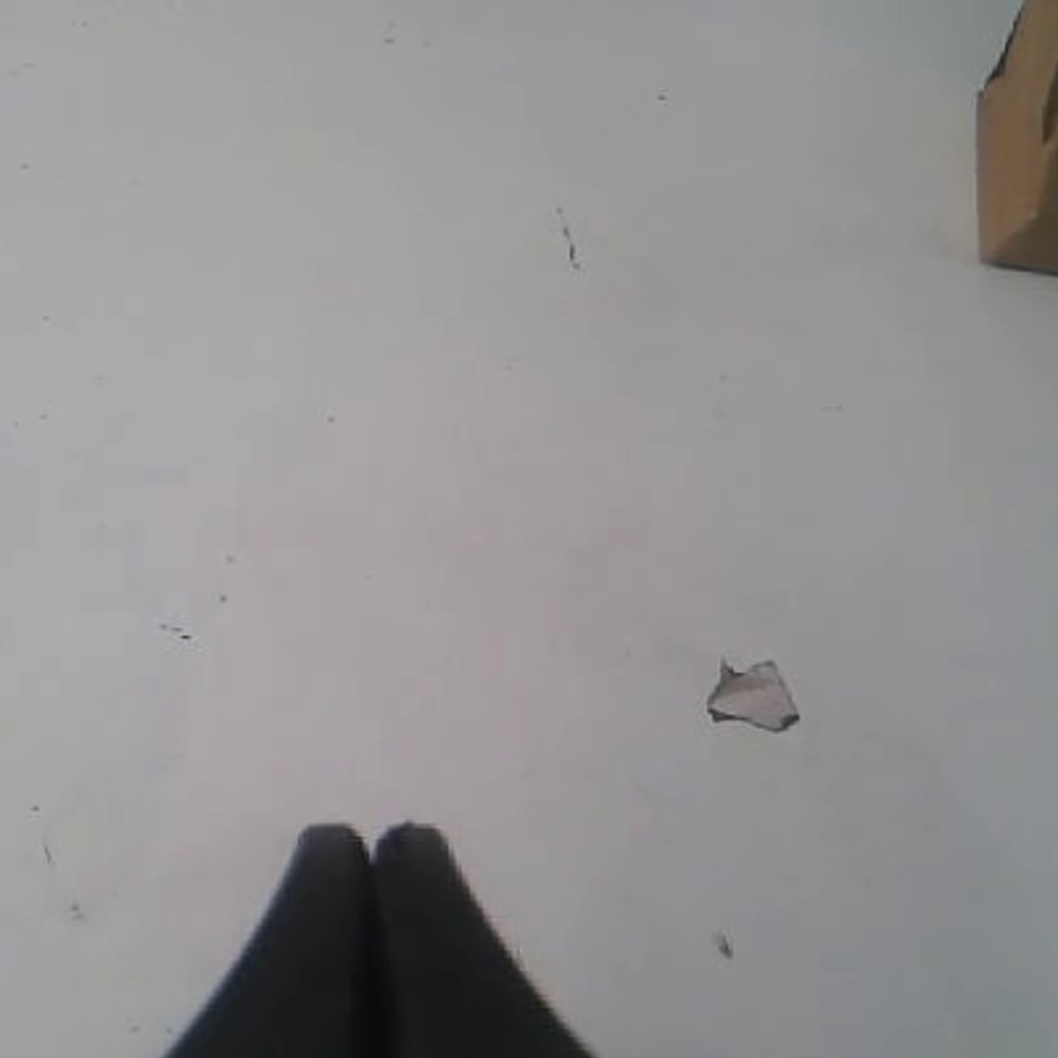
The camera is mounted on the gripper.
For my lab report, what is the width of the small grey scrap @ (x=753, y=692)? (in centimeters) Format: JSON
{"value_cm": 1.8}
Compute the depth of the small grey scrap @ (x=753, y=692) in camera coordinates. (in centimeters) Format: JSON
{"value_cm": 31.4}
